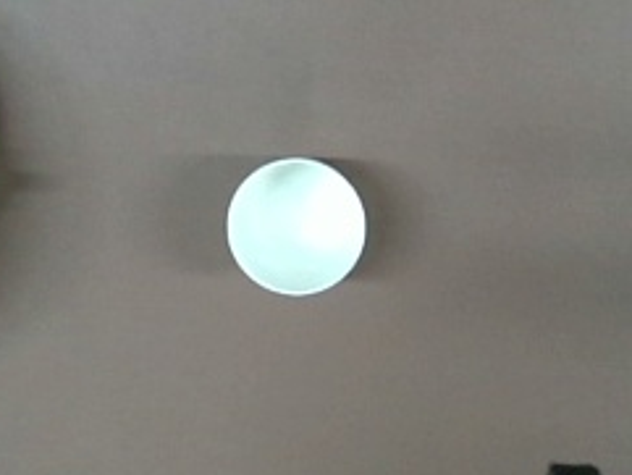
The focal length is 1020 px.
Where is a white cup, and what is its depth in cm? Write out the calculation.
Location: (297, 213)
Edges: (226, 227), (365, 227)
Span in pixels = 365 - 226 = 139 px
Physical span ≈ 7.7 cm
Depth = focal length × physical span / span in pixels = 1020 × 7.7 / 139 = 56.5 cm
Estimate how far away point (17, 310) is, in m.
0.662
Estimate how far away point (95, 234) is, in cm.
65.5
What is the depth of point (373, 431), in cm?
66.1
